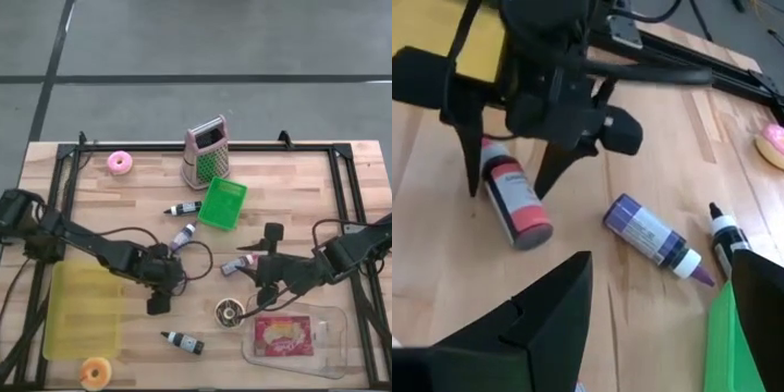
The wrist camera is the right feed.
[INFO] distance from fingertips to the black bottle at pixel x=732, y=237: 29.5 centimeters
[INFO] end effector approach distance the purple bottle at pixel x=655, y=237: 21.8 centimeters
